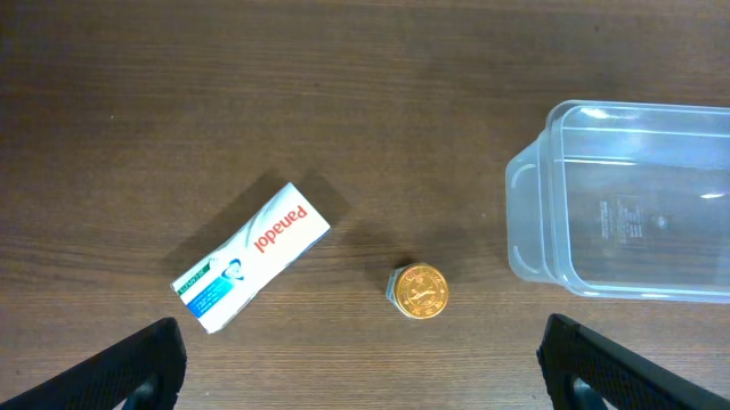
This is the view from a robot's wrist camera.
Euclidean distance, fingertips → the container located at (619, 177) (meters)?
0.357 m
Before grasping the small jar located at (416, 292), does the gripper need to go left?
no
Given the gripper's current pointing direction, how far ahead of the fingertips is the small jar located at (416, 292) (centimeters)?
14.3 cm
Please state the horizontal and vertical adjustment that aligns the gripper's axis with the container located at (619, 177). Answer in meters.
0.242 m right; 0.057 m down
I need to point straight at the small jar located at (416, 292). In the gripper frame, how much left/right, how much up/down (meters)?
0.037 m right; 0.102 m down
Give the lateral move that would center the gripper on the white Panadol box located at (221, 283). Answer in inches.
4.3 in left
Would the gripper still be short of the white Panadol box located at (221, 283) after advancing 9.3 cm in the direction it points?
yes
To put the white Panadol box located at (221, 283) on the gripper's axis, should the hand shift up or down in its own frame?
down
